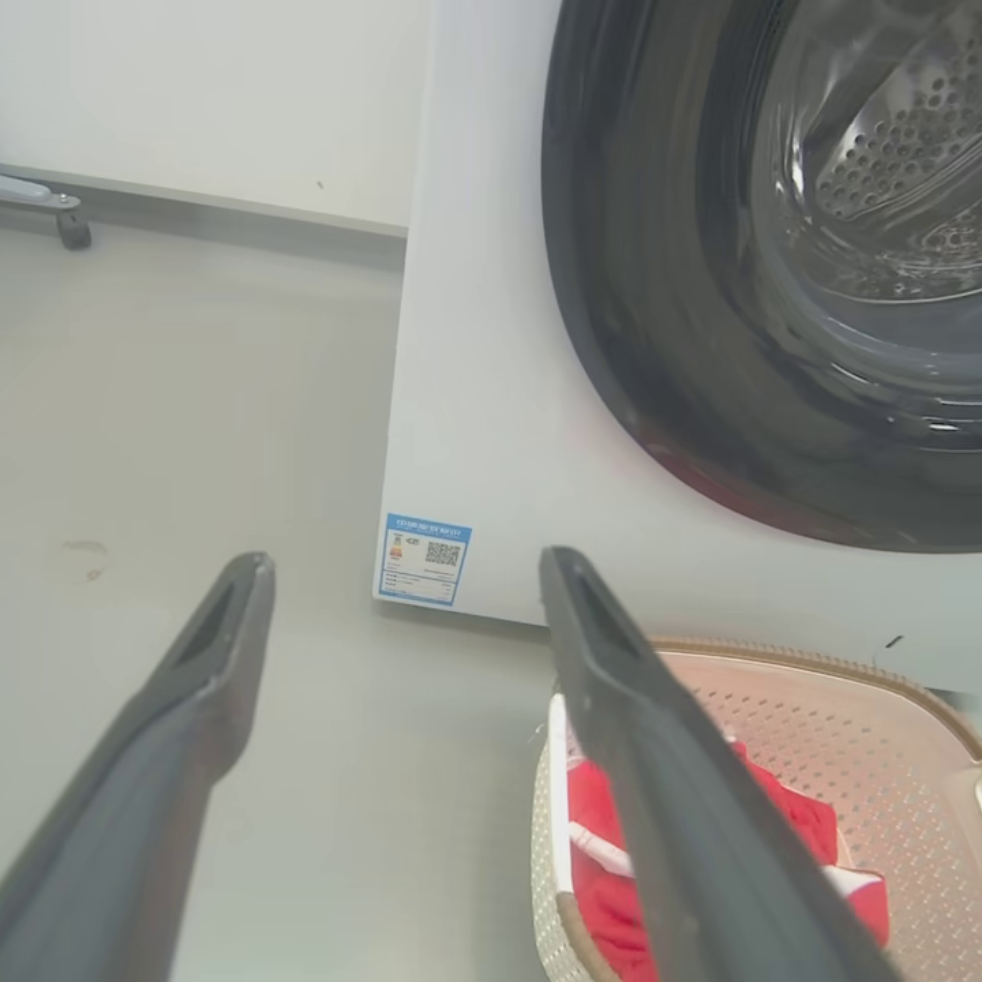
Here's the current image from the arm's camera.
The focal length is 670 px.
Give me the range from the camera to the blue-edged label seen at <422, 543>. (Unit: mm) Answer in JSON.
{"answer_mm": 535}
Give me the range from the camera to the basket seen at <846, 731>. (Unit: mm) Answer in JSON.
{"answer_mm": 494}
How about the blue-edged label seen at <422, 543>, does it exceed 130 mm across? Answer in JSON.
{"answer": false}
